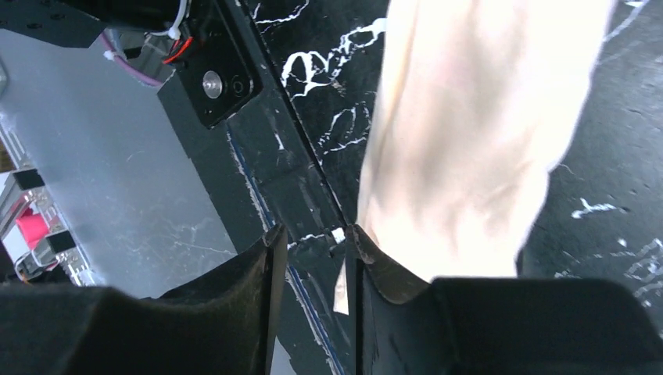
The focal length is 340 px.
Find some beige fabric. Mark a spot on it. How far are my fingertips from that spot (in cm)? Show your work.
Where the fingertips would meet: at (314, 231), depth ≈ 14.9 cm
Beige fabric: at (489, 60), depth ≈ 14.7 cm
Ahead = object depth - fingertip depth = 14.7 - 14.9 = -0.2 cm
Right of the fingertips ≈ 7.6 cm
Down from the fingertips ≈ -7.5 cm
Distance = √(ahead² + right² + down²) = √((-0.2)² + 7.6² + (-7.5)²) = 10.7 cm
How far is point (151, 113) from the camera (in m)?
0.316
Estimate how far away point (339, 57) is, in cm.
19.9
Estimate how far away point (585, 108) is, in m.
0.146
